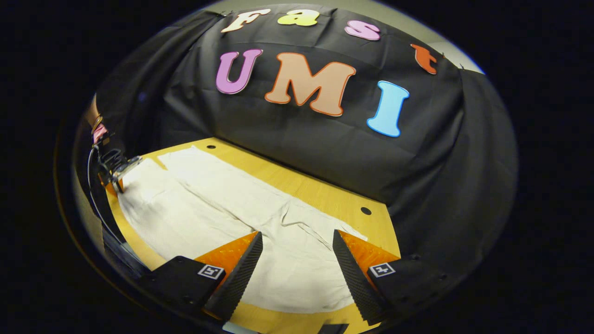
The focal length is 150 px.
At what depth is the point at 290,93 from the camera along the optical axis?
476 millimetres

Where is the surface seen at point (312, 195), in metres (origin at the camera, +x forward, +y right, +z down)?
(0.502, 0.050, 0.098)

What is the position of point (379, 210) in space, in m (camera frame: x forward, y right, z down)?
(0.518, 0.332, 0.184)

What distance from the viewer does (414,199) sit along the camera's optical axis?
21.40 inches

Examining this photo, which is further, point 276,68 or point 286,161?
point 286,161

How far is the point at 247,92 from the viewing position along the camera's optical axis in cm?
50.9

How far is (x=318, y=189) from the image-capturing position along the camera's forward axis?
1.806 feet

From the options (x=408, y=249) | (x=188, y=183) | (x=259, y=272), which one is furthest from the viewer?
(x=408, y=249)

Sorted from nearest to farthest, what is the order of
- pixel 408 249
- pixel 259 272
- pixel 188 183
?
1. pixel 259 272
2. pixel 188 183
3. pixel 408 249

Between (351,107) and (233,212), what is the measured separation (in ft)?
1.70

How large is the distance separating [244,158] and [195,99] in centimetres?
47.9

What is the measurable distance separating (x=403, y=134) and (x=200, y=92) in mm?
947

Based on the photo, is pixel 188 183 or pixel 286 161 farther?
pixel 286 161

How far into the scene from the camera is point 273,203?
0.40 m

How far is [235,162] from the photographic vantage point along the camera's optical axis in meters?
0.56

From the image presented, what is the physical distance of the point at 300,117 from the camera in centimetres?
51.5

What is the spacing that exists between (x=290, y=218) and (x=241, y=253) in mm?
283

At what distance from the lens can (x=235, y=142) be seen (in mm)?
674

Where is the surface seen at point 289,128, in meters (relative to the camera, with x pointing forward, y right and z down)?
(0.548, -0.030, -0.185)

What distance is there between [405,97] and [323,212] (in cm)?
55.0

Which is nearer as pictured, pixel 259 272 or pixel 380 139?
pixel 259 272

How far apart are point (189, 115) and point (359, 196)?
98.2 cm

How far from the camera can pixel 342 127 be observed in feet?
1.62
